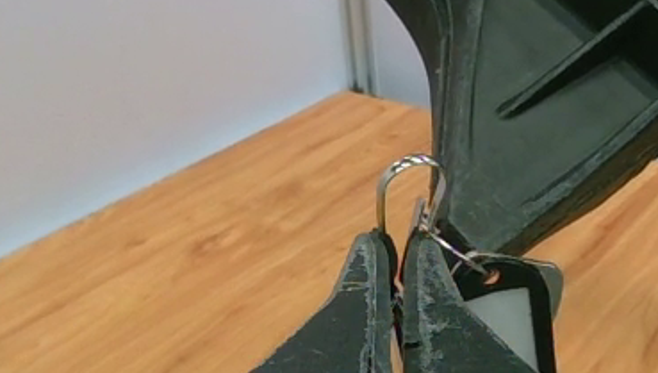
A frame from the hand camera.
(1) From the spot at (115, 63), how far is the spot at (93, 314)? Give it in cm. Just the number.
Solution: 28.4
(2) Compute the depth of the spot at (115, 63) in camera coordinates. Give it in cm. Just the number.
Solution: 81.3
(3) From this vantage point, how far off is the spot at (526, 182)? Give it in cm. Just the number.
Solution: 15.8
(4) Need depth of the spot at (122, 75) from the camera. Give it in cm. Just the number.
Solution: 82.4
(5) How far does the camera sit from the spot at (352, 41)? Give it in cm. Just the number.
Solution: 106.7
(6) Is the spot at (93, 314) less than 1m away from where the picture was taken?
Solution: Yes.
